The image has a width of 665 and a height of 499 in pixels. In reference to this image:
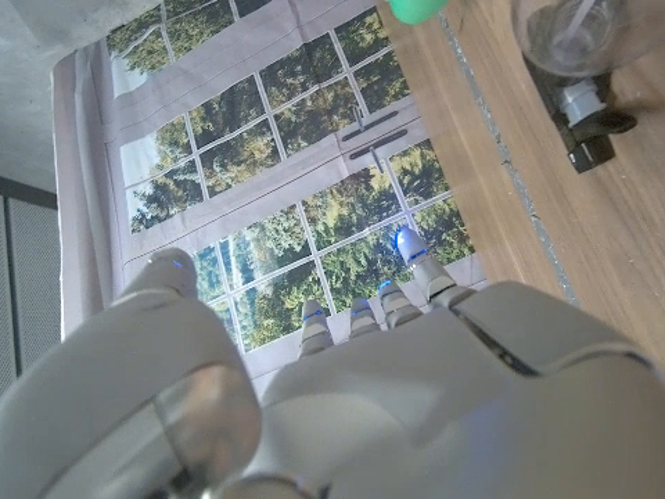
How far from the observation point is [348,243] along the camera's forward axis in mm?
615

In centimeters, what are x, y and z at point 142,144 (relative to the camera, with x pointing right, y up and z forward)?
(-47.5, 24.0, 81.5)

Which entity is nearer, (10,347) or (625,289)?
(625,289)

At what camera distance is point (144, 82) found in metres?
0.866

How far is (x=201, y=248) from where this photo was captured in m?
0.699

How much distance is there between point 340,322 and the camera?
0.586 metres

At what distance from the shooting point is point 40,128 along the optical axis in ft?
4.037

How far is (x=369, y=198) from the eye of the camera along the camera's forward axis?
2.043 feet

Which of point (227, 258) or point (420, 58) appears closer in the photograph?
point (420, 58)

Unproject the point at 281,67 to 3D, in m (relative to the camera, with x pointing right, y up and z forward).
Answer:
(-0.116, 0.390, 0.742)

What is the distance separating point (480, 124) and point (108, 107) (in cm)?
96.0

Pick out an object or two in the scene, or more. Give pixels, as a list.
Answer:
- bottle (578, 54)

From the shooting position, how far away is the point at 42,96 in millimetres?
1122

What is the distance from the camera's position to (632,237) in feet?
0.597

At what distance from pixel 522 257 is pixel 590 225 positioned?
0.141 meters

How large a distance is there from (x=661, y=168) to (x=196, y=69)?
0.924 m

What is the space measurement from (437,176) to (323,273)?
0.926ft

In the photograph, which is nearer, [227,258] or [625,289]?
[625,289]
